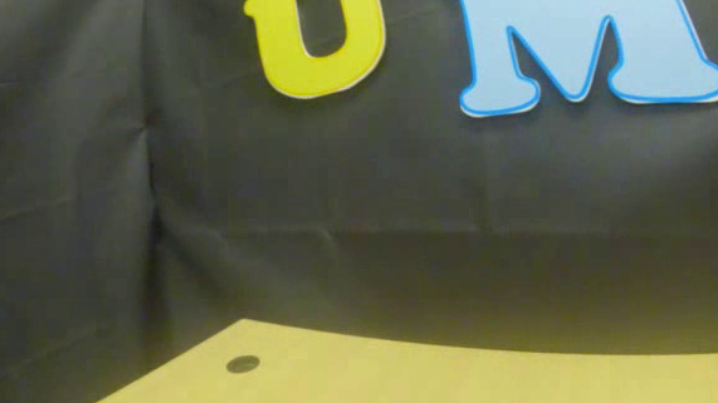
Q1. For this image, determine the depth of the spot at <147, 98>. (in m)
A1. About 0.884 metres

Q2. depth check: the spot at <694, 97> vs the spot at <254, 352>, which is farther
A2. The spot at <254, 352>

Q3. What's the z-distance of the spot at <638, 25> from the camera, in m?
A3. About 0.363 metres

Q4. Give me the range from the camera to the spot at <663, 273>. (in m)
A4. About 0.390 metres

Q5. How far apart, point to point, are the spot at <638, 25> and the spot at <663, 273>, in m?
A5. About 0.353 metres

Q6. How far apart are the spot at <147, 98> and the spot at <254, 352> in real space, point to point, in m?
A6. About 0.734 metres

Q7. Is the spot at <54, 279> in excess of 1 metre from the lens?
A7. No

